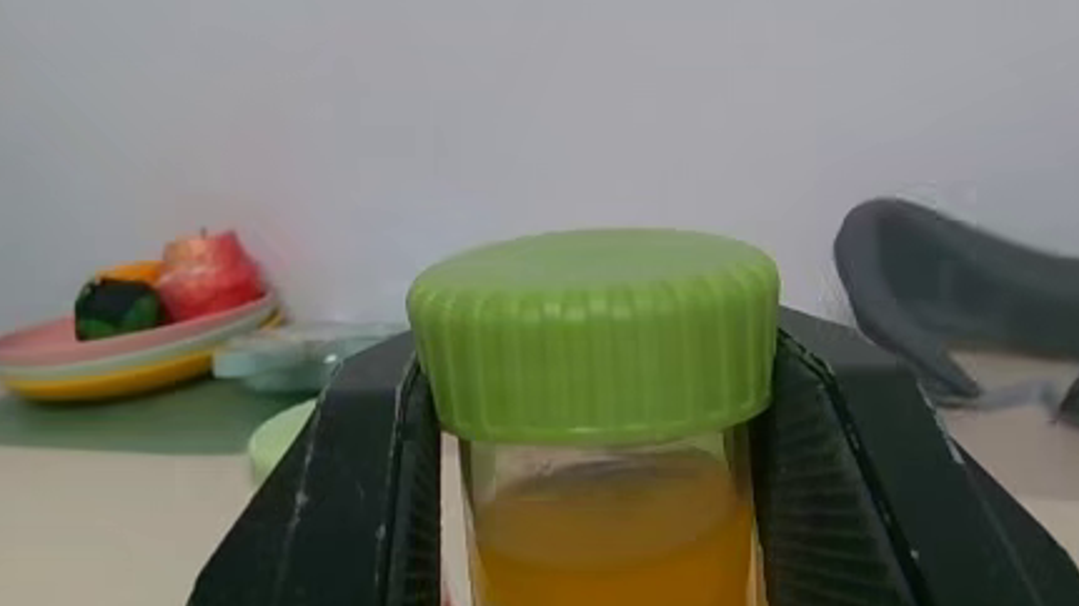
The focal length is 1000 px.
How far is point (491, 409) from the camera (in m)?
0.08
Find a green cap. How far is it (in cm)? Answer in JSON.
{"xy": [587, 336], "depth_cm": 7.4}
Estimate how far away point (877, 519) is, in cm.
6.3
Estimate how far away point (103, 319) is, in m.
0.69
